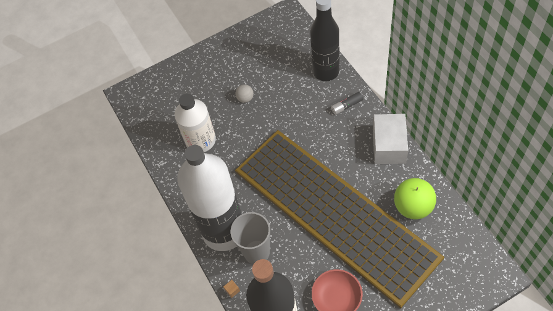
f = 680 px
Query: Give the depth of the keyboard seen at x=340, y=218 relative to the camera. (Unit: m) Reply in plain English.
Result: Somewhere near 1.33 meters.
Query: How far from the camera would you say the ball seen at x=244, y=93 is in m? Reply in plain English.
Result: Somewhere near 1.47 meters.
Query: Depth reading at the bottle seen at x=324, y=43 in m? Reply in plain English.
Result: The camera is 1.40 meters from the bottle seen at x=324, y=43.
Query: what is distance between the keyboard seen at x=340, y=218 and the battery seen at x=347, y=103
(Unit: m) Reply in plain English.
Result: 0.27 meters
Query: Need depth of the spot at x=191, y=209 from the camera. (Unit: m) Reply in plain English.
Result: About 1.19 meters from the camera.
Query: depth of the battery seen at x=347, y=103
(Unit: m) Reply in plain English.
Result: 1.45 meters.
